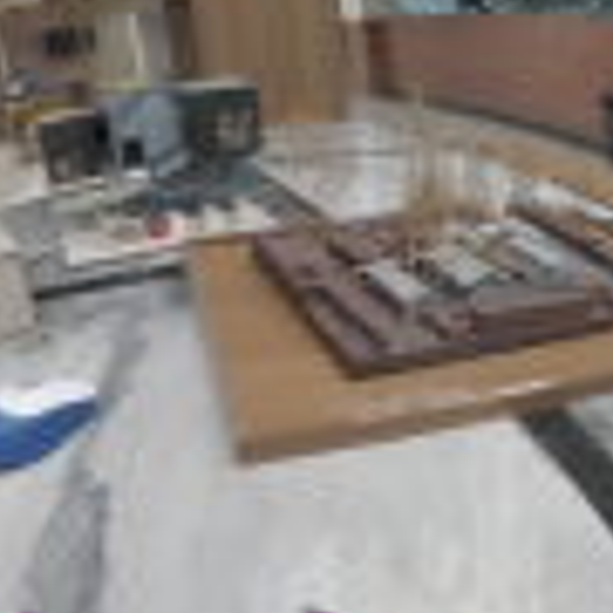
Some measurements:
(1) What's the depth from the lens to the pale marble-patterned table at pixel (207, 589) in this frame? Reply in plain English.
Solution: The depth at the pale marble-patterned table at pixel (207, 589) is 0.274 m.
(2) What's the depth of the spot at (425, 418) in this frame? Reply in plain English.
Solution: The depth at the spot at (425, 418) is 0.396 m.
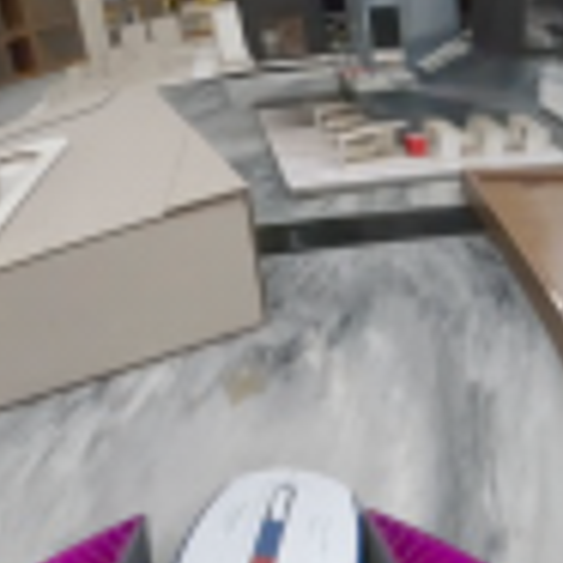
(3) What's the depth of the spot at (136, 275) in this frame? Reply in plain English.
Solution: The depth at the spot at (136, 275) is 0.260 m.
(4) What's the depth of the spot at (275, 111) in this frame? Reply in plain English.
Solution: The depth at the spot at (275, 111) is 0.646 m.
